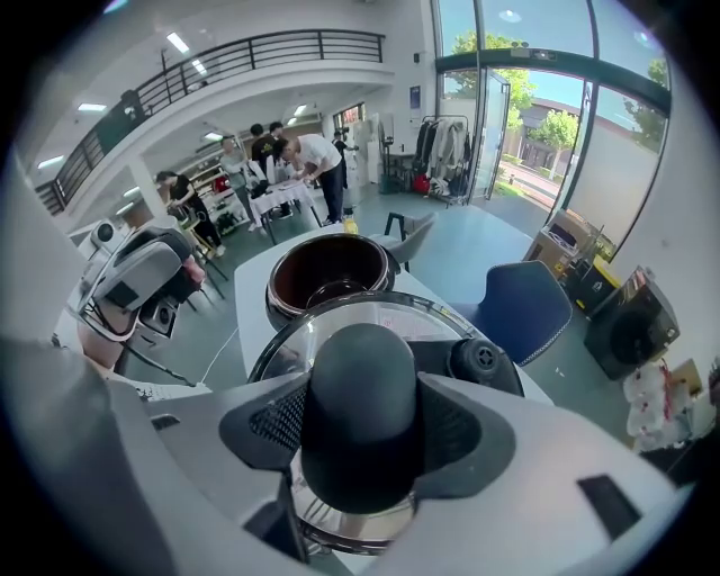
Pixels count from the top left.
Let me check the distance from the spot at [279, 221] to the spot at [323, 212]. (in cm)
Roughly 109.0 cm in a straight line.
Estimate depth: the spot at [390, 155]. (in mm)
Close to 3893 mm.
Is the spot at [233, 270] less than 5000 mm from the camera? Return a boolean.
True
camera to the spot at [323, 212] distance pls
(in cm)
About 354.3 cm from the camera.
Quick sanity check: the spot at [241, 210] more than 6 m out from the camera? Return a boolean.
False
